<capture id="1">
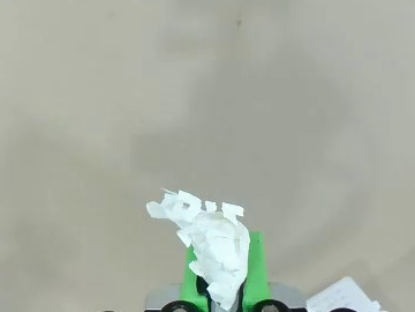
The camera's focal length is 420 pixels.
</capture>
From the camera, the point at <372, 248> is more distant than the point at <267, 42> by 4 cm.
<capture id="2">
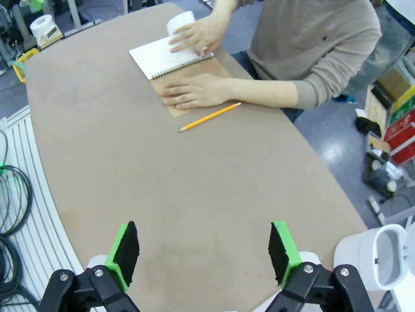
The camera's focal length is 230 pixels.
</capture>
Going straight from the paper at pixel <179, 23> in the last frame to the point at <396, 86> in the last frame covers 261 cm.
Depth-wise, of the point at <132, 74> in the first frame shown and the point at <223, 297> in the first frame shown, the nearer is the point at <223, 297> in the first frame shown.
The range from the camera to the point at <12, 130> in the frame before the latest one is 30 cm.
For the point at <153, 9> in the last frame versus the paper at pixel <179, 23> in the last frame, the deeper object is the point at <153, 9> in the last frame.
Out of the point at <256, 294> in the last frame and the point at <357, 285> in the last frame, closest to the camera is the point at <357, 285> in the last frame.
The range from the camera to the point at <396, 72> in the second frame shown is 185 cm.
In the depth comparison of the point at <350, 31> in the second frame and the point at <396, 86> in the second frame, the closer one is the point at <350, 31> in the second frame.
